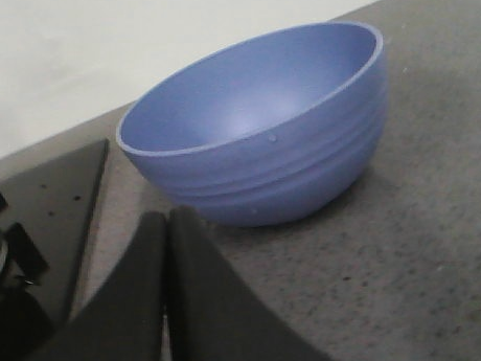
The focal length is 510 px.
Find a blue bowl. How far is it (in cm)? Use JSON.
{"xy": [261, 131], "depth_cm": 20.8}
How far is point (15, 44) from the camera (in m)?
0.582
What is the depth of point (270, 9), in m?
0.584
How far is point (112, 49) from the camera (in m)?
0.587
